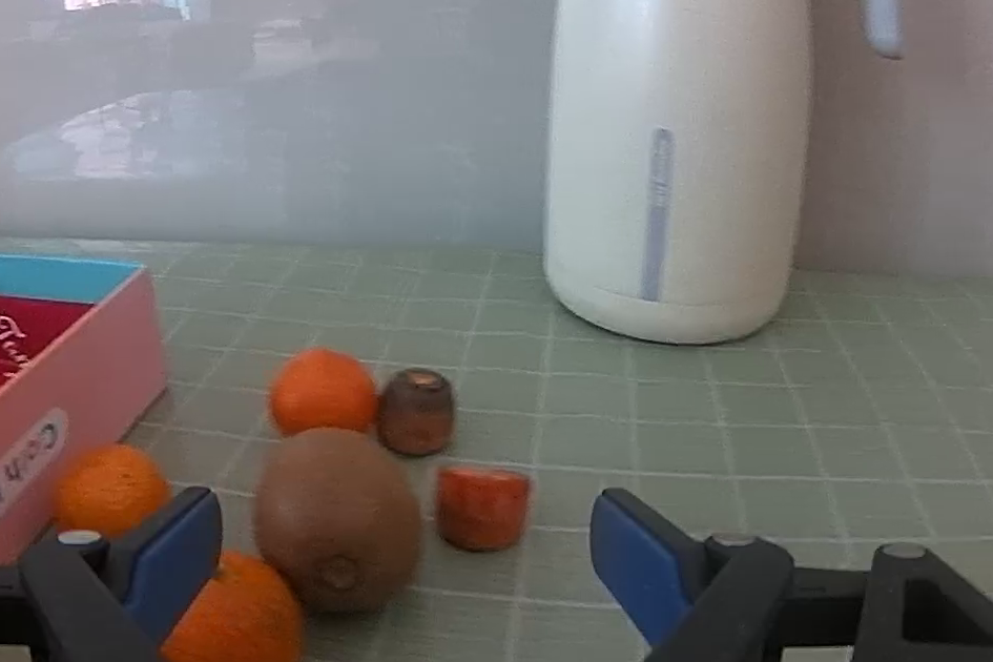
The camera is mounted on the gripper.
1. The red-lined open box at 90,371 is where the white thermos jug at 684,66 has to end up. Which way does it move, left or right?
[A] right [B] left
B
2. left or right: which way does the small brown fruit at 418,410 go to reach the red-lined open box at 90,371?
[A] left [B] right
A
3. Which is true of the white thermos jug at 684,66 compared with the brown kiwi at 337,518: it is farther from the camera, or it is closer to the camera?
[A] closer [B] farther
B
